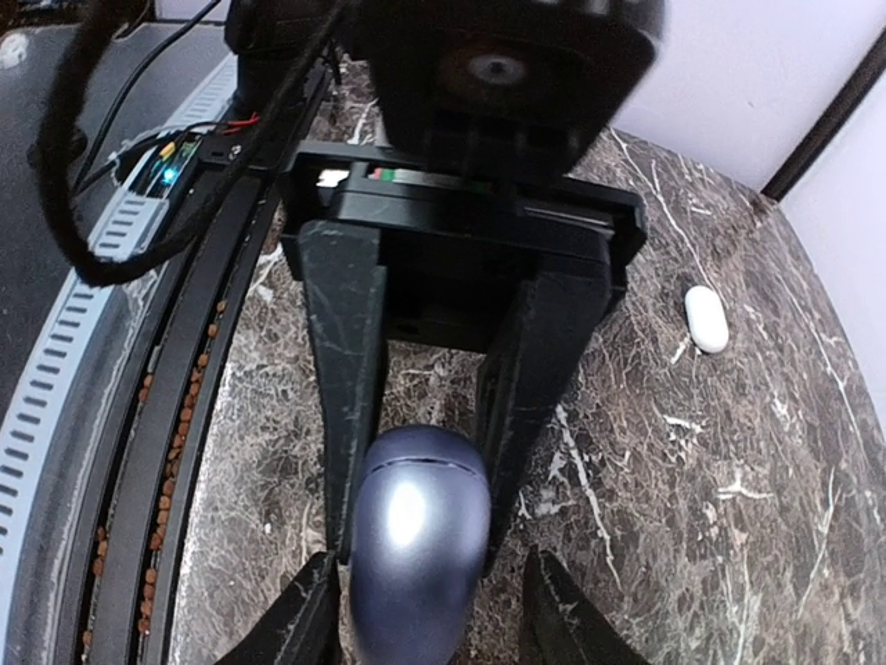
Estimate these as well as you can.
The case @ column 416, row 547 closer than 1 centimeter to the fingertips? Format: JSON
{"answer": false}
